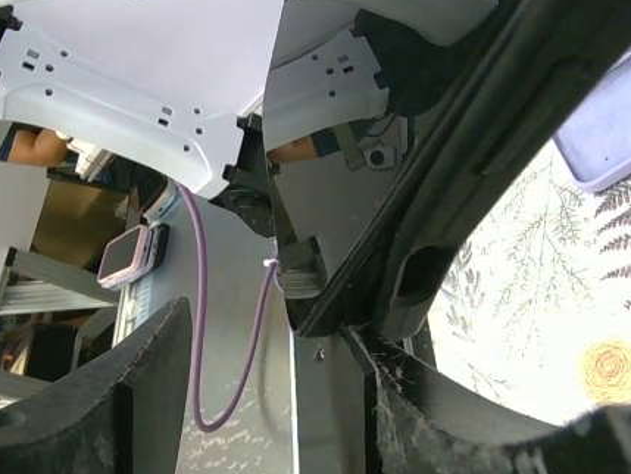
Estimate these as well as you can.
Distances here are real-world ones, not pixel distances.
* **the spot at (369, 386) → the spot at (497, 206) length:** 0.380 meters
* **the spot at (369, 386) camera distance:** 0.092 meters
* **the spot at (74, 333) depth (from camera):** 2.812 meters
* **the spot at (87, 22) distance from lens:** 0.715 meters
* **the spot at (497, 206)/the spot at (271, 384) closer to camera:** The spot at (497, 206)
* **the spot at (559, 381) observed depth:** 0.363 meters
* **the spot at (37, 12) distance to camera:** 0.696 meters
